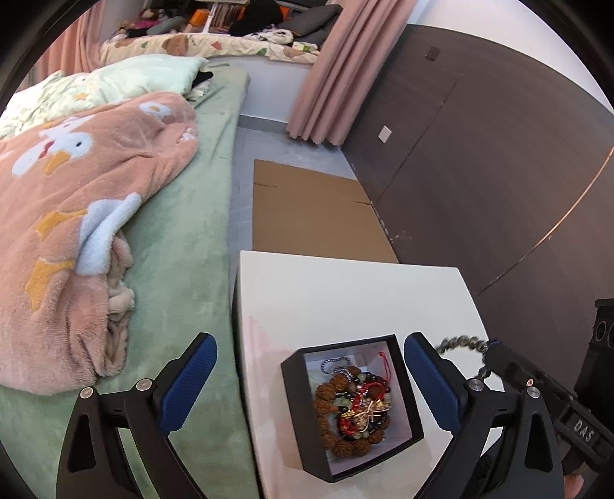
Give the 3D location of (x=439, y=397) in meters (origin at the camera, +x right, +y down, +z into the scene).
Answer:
(0.049, 0.049, 0.069)

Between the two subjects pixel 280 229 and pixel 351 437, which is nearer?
pixel 351 437

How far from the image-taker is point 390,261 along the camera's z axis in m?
1.087

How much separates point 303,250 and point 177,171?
657mm

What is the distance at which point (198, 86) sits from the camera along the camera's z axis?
528 mm

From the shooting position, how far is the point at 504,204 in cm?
58.3

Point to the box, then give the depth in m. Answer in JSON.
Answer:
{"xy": [345, 457], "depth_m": 0.171}

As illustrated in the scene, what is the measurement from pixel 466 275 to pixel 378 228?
56.7 centimetres

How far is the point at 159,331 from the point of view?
19.5 centimetres

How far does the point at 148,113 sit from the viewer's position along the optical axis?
0.295m

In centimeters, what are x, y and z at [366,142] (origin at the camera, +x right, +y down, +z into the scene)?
(37.8, -81.6, 136.1)

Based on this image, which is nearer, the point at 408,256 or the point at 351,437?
the point at 351,437

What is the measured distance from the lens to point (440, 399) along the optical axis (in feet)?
0.223

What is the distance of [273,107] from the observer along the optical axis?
1343 mm

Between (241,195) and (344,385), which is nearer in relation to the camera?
(344,385)

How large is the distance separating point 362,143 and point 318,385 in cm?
156.1

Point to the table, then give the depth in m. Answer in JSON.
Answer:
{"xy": [345, 292], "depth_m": 0.307}

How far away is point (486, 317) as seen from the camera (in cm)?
64.5

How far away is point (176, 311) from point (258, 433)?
0.145 m
